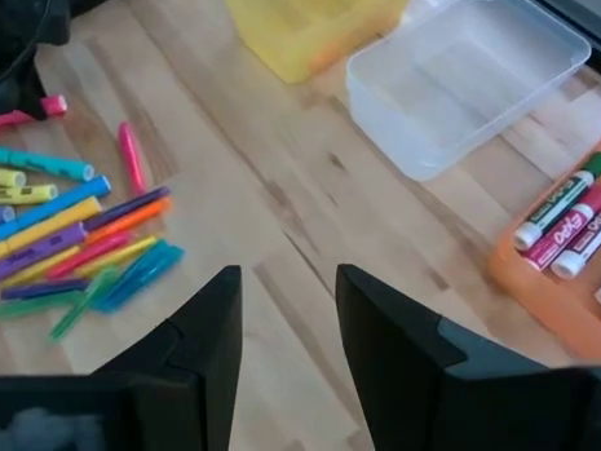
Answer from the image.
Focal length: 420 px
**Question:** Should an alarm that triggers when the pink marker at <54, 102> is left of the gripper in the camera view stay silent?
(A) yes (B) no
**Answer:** (B)

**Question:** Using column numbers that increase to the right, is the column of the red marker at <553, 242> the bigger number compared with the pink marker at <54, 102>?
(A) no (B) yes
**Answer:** (B)

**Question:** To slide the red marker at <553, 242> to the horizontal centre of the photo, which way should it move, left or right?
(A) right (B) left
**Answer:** (B)

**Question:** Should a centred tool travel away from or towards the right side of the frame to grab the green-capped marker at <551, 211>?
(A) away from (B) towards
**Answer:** (B)

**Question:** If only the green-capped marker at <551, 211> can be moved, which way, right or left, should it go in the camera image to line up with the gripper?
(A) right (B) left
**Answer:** (B)

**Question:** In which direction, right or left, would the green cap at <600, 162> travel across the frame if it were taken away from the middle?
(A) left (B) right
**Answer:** (B)

